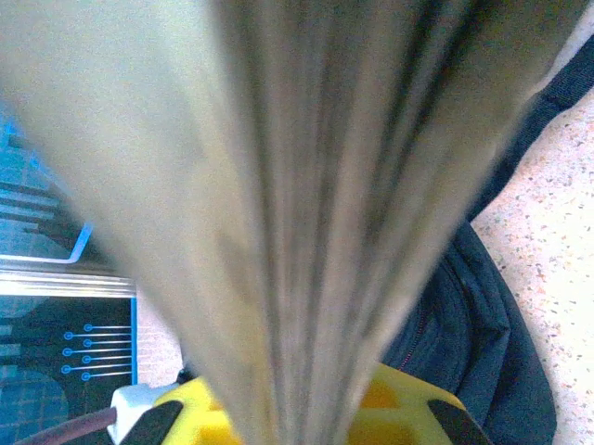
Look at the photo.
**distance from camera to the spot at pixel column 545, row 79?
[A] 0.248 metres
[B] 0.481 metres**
A

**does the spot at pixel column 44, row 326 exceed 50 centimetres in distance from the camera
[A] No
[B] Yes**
B

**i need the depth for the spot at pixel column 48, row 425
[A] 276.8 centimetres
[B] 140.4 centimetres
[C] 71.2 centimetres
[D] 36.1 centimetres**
C

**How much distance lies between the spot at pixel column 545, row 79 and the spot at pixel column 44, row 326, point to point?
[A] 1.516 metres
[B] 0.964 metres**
B

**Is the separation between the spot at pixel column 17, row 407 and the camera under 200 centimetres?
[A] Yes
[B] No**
A

